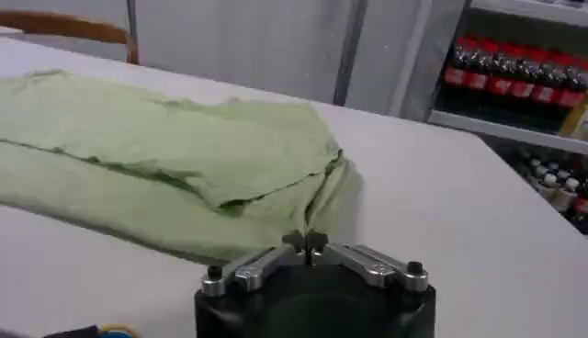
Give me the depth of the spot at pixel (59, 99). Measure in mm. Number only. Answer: 449
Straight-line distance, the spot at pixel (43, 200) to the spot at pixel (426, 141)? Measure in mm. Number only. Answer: 546
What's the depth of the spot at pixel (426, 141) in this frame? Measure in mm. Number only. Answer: 552
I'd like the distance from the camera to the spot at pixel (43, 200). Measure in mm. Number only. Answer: 262
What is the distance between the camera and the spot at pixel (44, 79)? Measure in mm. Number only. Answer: 508
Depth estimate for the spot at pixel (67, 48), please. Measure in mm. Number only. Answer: 1820
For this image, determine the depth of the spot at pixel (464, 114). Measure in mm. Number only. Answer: 1009
